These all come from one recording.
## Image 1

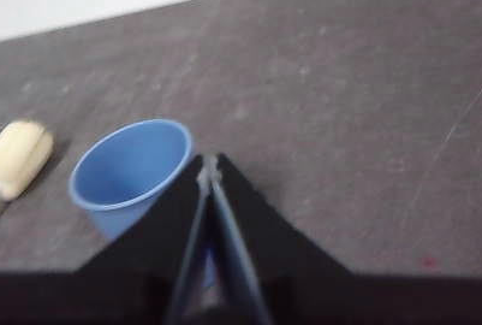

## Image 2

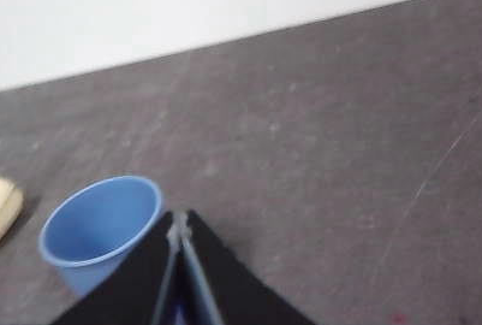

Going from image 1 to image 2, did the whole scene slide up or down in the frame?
down
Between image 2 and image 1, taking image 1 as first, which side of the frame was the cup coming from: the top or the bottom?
the top
